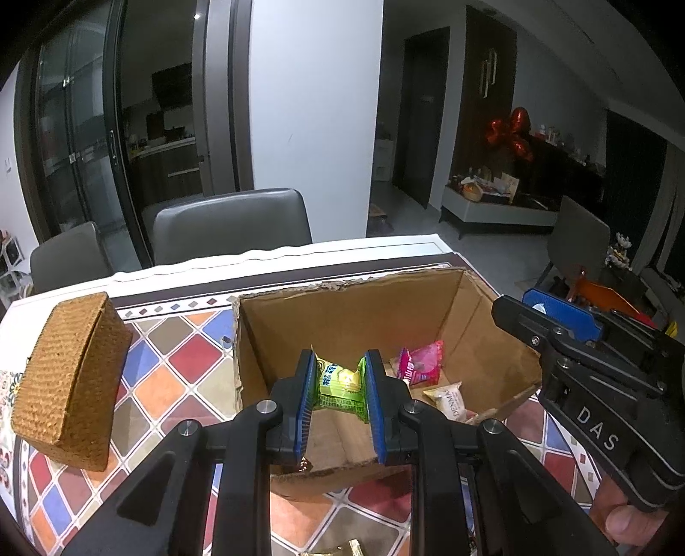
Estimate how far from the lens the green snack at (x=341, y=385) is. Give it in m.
~0.11 metres
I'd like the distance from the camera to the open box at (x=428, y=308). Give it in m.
~0.28 metres
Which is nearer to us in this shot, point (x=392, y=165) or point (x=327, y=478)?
Point (x=327, y=478)
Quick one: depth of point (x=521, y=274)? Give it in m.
~1.83 metres
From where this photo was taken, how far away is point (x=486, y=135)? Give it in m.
~1.87 metres
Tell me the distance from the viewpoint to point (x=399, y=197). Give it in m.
~2.91 metres
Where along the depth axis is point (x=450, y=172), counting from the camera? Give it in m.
~2.12 metres
